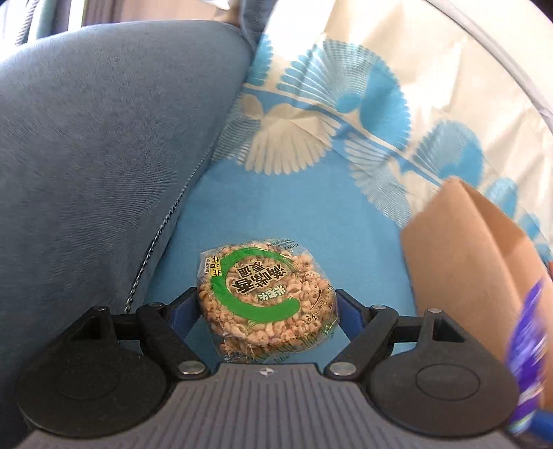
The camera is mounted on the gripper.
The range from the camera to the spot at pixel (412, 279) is 30.1 cm.
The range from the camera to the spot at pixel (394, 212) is 39.5 cm.
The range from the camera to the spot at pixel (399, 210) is 40.3 cm.
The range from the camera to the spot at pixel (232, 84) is 28.5 cm.
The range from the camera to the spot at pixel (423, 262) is 28.9 cm.
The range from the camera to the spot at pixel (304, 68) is 34.4 cm.
